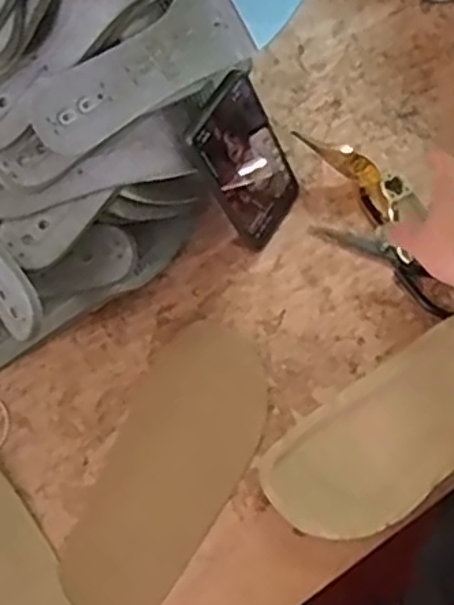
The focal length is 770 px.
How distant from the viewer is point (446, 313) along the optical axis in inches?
26.70

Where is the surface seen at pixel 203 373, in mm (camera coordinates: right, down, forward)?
(-21, 61, 671)

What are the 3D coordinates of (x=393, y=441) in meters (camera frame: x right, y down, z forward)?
(0.135, 0.113, 0.632)

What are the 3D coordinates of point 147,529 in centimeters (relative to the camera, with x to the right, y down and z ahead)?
(-6.4, 18.2, 63.4)

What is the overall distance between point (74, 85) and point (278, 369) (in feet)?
0.956

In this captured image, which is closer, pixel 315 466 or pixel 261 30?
pixel 261 30

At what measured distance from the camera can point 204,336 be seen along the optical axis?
68.1 centimetres

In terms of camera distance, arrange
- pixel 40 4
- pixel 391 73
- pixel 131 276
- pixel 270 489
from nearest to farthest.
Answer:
pixel 40 4
pixel 270 489
pixel 131 276
pixel 391 73

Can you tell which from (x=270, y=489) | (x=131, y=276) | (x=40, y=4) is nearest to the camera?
(x=40, y=4)

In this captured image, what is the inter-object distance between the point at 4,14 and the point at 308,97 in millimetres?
329

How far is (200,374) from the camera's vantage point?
2.201 ft

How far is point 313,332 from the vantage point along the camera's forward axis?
0.679 metres

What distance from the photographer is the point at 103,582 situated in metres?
0.621

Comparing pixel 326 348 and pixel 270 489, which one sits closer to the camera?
pixel 270 489

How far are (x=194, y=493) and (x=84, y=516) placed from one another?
0.091 m

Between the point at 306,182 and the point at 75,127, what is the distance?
0.823 ft

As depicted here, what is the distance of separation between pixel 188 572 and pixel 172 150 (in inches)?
13.14

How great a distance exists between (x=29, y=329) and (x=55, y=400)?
10.3cm

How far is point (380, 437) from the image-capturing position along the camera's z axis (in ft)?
2.074

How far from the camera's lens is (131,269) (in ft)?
2.171

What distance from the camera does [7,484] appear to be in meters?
0.639

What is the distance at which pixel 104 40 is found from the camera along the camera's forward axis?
544 millimetres

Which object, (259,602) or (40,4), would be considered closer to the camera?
(40,4)
